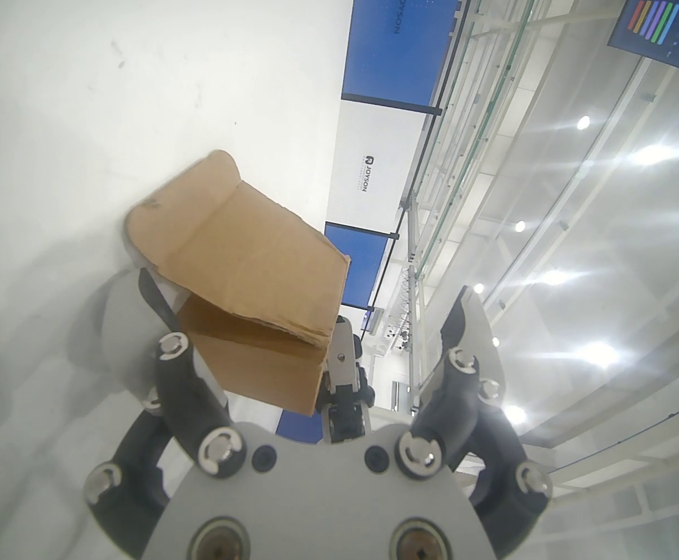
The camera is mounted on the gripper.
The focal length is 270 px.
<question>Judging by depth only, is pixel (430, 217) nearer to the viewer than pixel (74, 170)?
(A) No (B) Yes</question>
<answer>(A)</answer>
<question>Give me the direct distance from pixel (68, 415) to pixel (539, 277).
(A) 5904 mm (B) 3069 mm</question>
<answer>(A)</answer>
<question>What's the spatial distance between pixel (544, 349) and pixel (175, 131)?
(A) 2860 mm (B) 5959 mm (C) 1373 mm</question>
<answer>(B)</answer>
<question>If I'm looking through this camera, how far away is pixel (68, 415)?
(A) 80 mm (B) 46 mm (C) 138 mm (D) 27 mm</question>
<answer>(A)</answer>
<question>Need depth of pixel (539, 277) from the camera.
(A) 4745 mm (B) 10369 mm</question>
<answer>(A)</answer>
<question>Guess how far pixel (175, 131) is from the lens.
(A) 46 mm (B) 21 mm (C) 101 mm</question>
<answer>(C)</answer>
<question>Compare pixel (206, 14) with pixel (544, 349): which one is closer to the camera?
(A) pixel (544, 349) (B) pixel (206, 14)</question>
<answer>(B)</answer>
